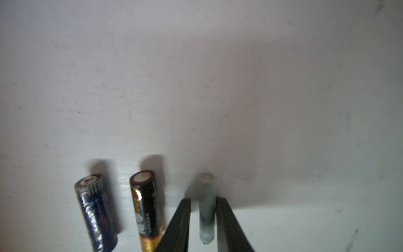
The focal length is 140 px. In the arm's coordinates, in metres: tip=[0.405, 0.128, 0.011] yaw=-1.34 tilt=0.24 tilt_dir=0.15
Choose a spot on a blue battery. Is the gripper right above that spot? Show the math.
Blue battery: pixel (96, 214)
Where the gripper would land: (201, 205)
Gap right in the picture ≈ -0.061 m
Gap up in the picture ≈ 0.005 m, after correcting for the viewing angle (in raw pixels, the point is below the landing spot)
Picture right, in the arm's axes = (cos(yaw), sin(yaw)) = (cos(-1.34), sin(-1.34)) = (0.229, -0.973)
Picture up, in the arm's axes = (-sin(yaw), cos(yaw)) = (0.973, 0.229)
Move = gap right × picture right + gap up × picture up = -0.061 × (0.229, -0.973) + 0.005 × (0.973, 0.229) = (-0.009, 0.060) m
New position = tip + move = (0.405, 0.128) + (-0.009, 0.060) = (0.396, 0.188) m
Distance to move = √((-0.009)² + 0.060²) = 0.061 m
Lined up (within 0.02 m)? 0.061 ≥ 0.02, so no
